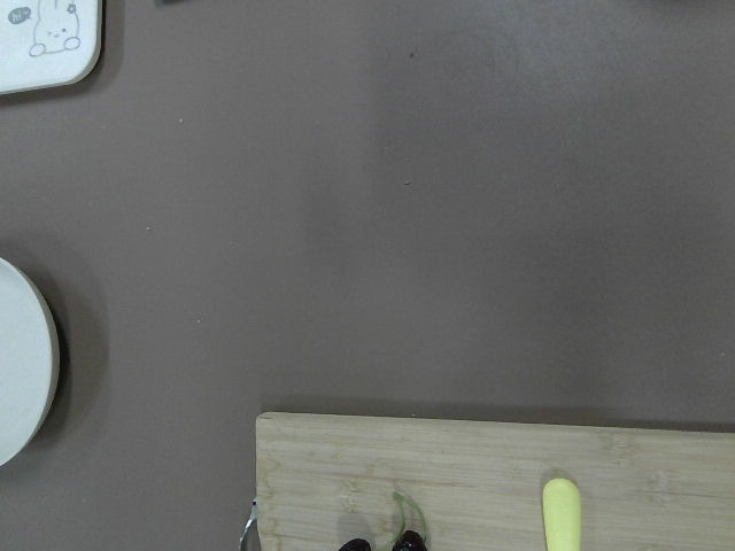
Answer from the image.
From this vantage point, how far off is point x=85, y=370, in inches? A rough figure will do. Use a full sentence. From the lens, point x=85, y=370 is about 18 in away.
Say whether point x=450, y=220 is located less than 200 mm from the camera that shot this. Nope
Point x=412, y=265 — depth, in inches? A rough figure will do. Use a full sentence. The range from the camera to point x=412, y=265 is 15 in.
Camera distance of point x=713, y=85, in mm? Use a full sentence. The distance between the lens and point x=713, y=85 is 333 mm.
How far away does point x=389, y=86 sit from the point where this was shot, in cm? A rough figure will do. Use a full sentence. The depth of point x=389, y=86 is 40 cm.
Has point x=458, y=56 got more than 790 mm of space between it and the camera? Nope
